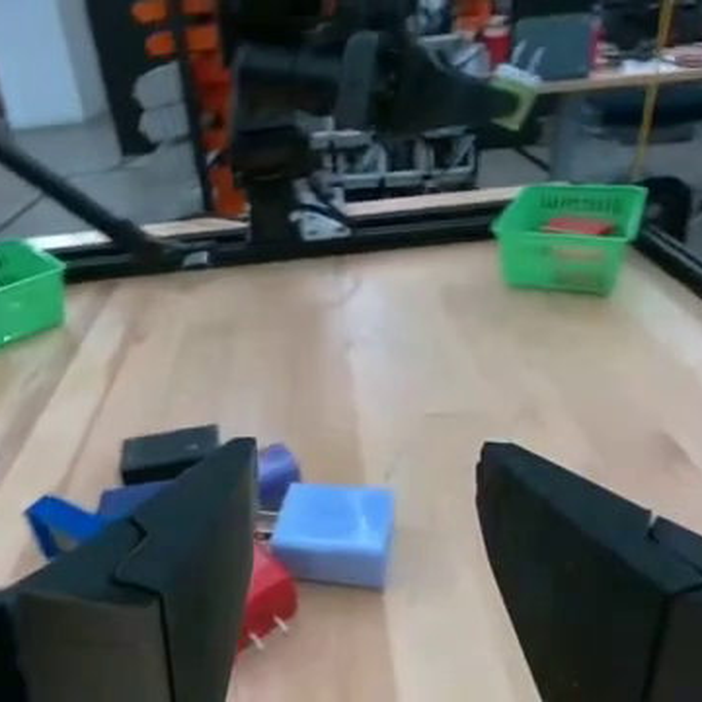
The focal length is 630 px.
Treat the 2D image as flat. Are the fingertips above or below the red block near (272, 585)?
above
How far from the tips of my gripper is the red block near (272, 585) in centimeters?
19.4 centimetres
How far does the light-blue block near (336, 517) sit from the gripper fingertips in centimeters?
21.2 centimetres
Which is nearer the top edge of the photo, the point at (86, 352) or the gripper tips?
the point at (86, 352)
